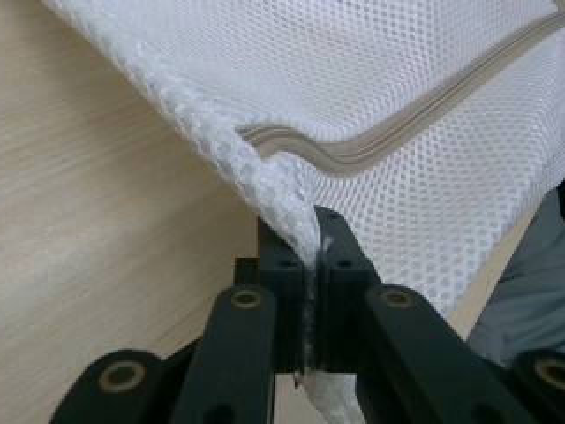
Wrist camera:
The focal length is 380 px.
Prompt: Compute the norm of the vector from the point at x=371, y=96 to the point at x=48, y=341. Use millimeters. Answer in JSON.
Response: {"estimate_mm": 160}

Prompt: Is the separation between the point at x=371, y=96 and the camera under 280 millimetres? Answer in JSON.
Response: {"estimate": true}

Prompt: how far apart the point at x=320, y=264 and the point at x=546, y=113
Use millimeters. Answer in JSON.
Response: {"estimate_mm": 174}

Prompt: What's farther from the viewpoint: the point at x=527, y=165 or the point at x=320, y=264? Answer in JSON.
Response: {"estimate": "point at x=527, y=165"}

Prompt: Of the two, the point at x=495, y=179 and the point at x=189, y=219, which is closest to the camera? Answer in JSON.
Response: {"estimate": "point at x=189, y=219"}

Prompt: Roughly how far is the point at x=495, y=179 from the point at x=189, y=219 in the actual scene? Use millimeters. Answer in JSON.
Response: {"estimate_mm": 130}

